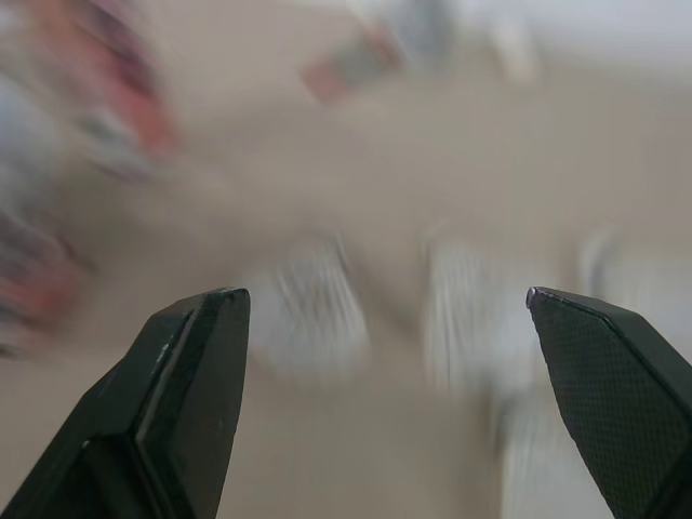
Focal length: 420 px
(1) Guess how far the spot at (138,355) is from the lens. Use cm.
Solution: 6.5
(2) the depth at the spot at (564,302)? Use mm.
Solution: 89
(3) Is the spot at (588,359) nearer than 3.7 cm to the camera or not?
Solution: No.
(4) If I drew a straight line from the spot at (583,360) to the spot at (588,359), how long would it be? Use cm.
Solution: 0.2
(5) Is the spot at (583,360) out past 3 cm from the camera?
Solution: Yes.
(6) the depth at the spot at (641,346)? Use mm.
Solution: 69
